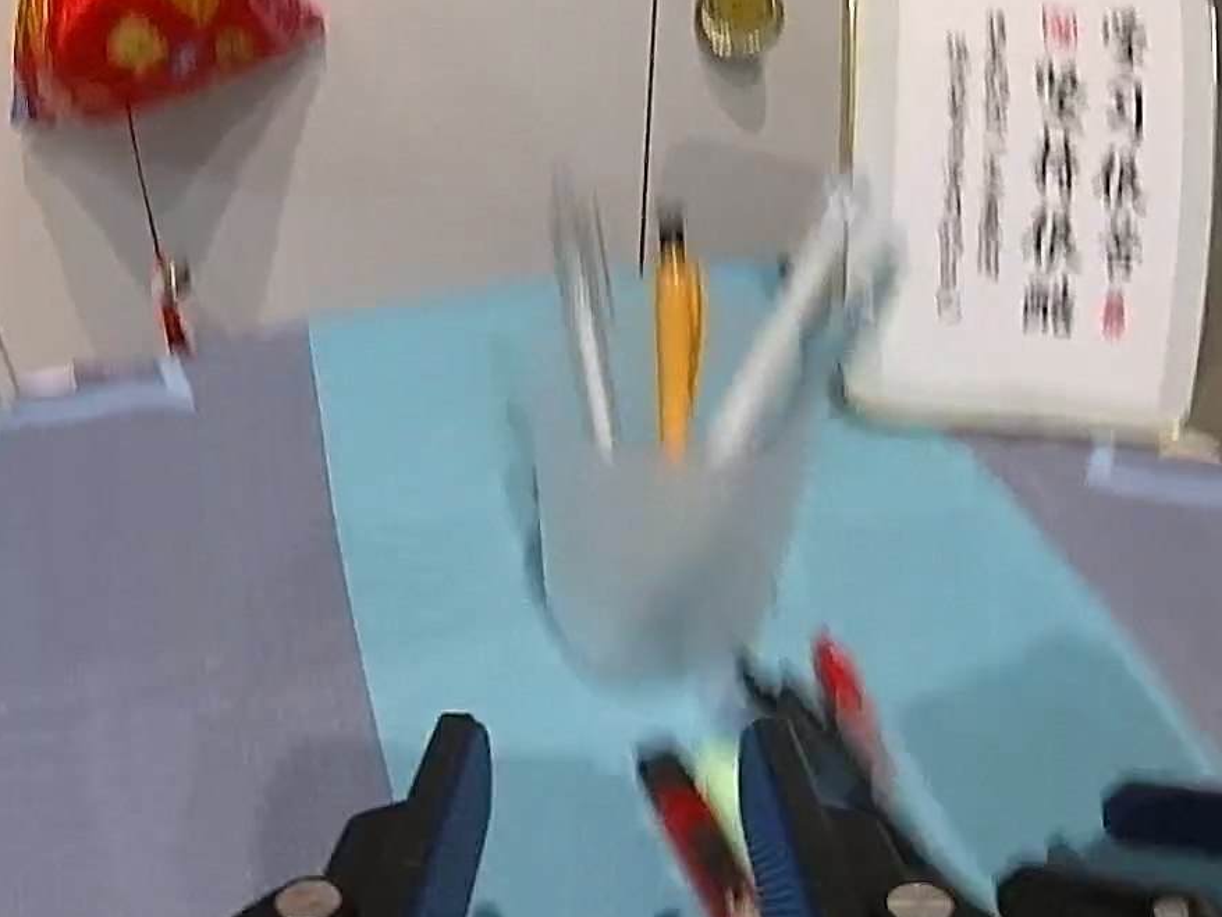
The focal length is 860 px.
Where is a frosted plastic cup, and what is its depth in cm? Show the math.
Position in the image: (663, 555)
Edges: (534, 490), (806, 469)
Span in the image = sqrt((806 - 534)**2 + (490 - 469)**2) = 273 px
True span ~ 7.1 cm
Distance from the camera = focal length * true span / span in the image = 860 * 7.1 / 273 = 22.4 cm
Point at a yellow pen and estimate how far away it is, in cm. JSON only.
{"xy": [678, 285], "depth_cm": 22.6}
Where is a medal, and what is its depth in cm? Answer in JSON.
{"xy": [741, 10], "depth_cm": 52.0}
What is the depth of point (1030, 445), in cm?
35.1
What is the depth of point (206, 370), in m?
0.369
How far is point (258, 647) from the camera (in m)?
0.257
